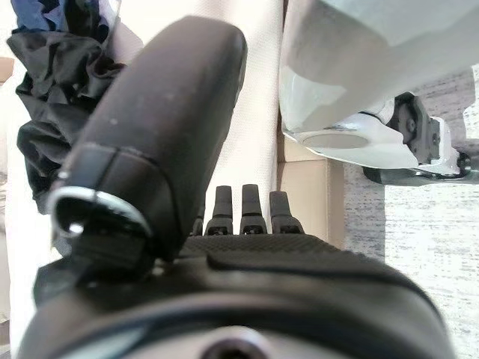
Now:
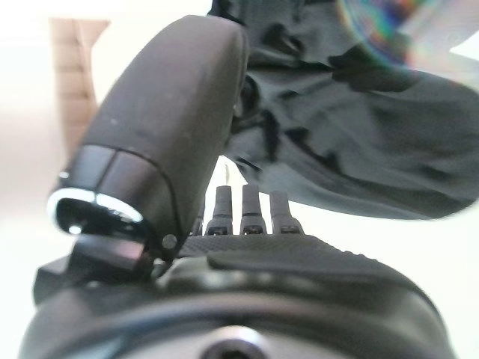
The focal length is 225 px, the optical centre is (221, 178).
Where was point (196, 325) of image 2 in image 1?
moved
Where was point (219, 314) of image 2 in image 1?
moved
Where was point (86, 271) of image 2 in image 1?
on the gripper
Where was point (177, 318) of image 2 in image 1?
moved
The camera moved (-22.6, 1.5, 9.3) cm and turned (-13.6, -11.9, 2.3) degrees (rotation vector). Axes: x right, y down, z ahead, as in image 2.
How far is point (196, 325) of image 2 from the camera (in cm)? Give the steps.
Match in image 1: it moved, so can't triangulate
Depth ≈ 4.8 cm
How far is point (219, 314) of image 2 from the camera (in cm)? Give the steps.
Match in image 1: it moved, so can't triangulate
Depth ≈ 4.8 cm
